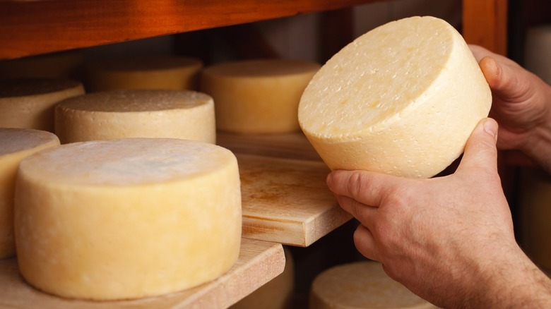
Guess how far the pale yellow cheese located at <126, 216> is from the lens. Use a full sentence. Along the camera's viewing axis, the pale yellow cheese located at <126, 216> is 96.4 centimeters out.
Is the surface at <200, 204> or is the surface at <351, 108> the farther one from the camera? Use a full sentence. As for the surface at <200, 204> and the surface at <351, 108>, the farther away is the surface at <351, 108>.
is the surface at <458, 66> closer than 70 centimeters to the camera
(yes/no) no
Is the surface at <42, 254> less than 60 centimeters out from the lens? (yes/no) no
